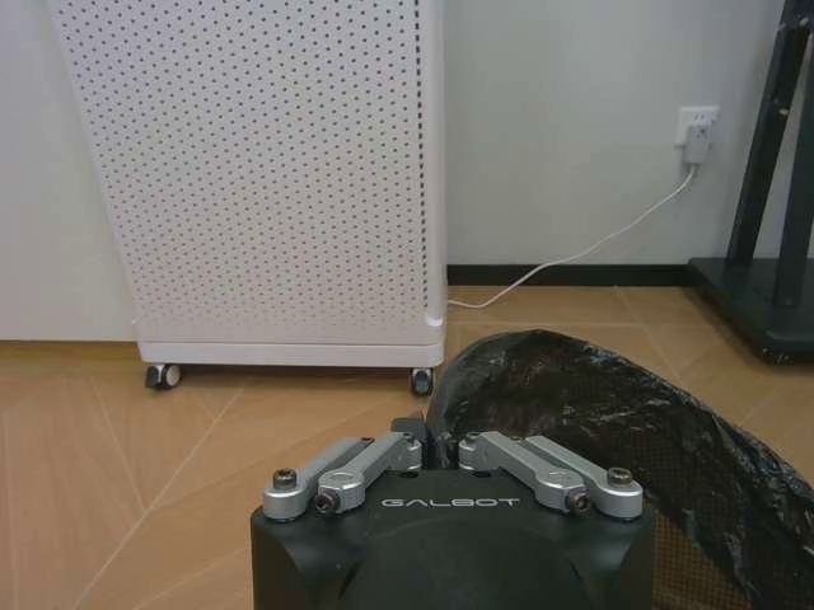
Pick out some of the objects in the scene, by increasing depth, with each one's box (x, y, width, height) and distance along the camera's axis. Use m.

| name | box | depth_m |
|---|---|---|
| white pegboard rack | [51, 0, 394, 367] | 0.741 |
| black metal stand | [689, 0, 125, 363] | 0.969 |
| white power adapter | [683, 125, 29, 40] | 1.109 |
| white wall socket | [675, 105, 45, 41] | 1.118 |

